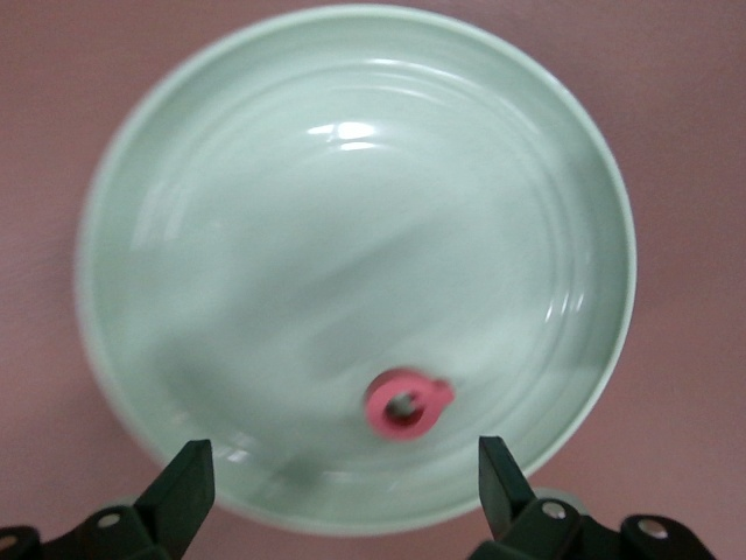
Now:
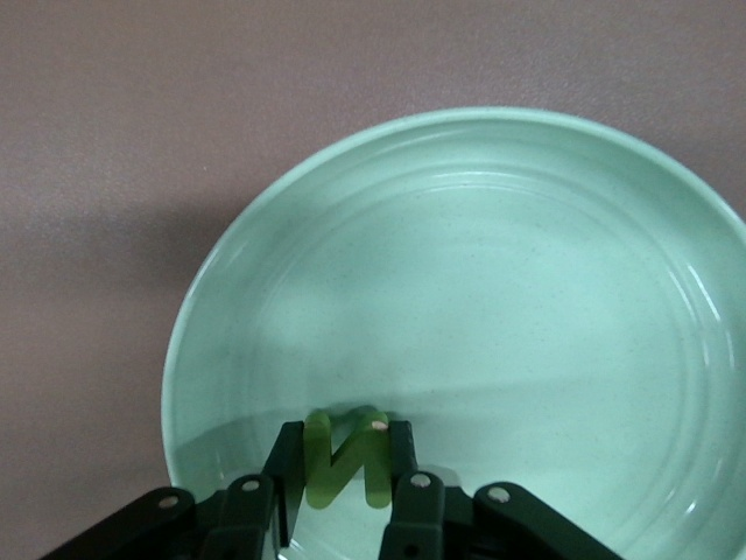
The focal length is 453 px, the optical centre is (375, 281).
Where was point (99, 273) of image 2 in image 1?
[20, 316]
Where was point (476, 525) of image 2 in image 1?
on the gripper
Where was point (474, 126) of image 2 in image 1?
[235, 54]
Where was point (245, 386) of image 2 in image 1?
[182, 355]
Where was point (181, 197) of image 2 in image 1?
[50, 224]
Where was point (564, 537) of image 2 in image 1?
on the gripper
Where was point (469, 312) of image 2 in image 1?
[331, 214]
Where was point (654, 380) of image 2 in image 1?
[514, 205]
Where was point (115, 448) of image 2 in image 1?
[112, 448]
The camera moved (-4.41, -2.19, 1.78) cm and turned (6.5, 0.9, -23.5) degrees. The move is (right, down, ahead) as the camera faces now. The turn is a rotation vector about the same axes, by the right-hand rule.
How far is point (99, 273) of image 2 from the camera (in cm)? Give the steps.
In image 1: (20, 316)
Lens distortion: small
Corrected for the turn = (20, 316) rotated by (-6.5, -0.9, 23.5) degrees = (15, 219)
Disparity in x = 15 - 99 = -84 px
Pixels from centre = 15 - 375 = -360 px
Depth = (focal length * move right - pixels from centre * move ahead) / disparity = (453 * (-4.41) - (-360) * 1.78) / (-84) = (-1997.73 - (-640.8)) / (-84) = -1356.93 / (-84) = 16.2 cm
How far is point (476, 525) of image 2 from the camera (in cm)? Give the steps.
In image 1: it moves with the camera, so can't triangulate
Depth by eye: about 10.5 cm
